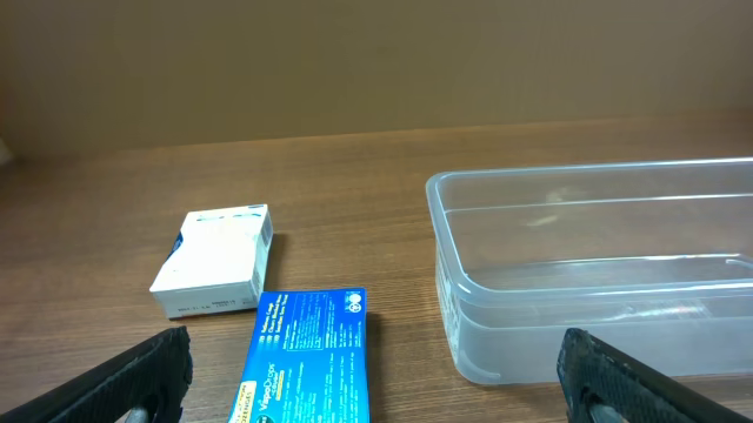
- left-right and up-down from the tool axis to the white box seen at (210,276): 0.133 metres to the left, 0.106 metres down
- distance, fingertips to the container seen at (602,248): 0.325 metres
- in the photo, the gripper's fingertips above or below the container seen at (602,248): below
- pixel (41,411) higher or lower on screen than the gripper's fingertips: lower
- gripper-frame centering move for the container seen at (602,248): 0.205 metres to the right, 0.110 metres down
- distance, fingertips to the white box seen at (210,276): 0.245 metres
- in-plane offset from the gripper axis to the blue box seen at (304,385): 0.044 metres to the left, 0.123 metres down
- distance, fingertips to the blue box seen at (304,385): 0.158 metres
